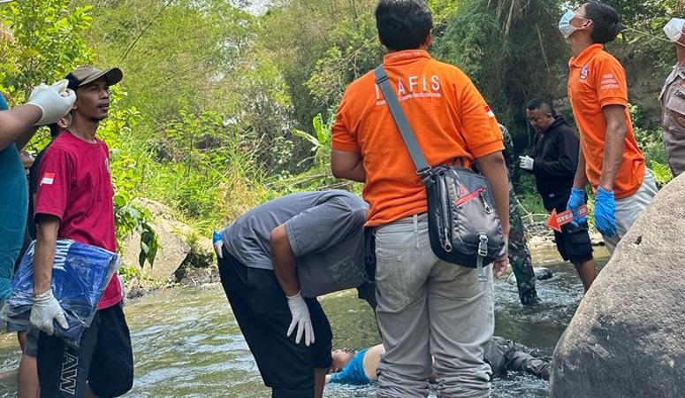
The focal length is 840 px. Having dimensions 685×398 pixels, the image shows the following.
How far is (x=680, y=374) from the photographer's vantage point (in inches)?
117

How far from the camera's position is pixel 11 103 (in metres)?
7.59

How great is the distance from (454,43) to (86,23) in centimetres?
1067

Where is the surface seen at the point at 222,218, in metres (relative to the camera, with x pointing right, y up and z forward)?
(-2.13, -0.35, 14.97)

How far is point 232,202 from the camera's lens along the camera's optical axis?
15.4 m

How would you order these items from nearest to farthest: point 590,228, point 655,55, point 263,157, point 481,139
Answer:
point 481,139, point 590,228, point 655,55, point 263,157

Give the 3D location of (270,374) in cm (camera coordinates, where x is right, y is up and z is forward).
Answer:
(-34, -83, 398)

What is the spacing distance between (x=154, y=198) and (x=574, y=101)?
10570 millimetres

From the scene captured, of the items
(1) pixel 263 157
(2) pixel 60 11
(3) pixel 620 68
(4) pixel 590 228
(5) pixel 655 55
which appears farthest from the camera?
(1) pixel 263 157

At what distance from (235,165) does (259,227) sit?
12568mm

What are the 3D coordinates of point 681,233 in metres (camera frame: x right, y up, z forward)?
(1.31, -0.13, 3.26)

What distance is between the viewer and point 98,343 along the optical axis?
4020 millimetres

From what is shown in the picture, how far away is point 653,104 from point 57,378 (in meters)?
15.0

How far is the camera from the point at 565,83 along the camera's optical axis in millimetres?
18047

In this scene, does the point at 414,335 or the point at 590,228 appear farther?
the point at 590,228

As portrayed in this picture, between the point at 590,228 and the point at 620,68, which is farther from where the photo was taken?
the point at 590,228

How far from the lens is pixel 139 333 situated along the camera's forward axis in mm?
7996

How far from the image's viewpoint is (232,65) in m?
26.6

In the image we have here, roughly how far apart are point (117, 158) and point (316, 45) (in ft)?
55.4

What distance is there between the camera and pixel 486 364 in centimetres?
347

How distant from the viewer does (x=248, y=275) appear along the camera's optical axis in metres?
3.98

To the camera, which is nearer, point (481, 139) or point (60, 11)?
point (481, 139)

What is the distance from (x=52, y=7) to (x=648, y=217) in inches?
230
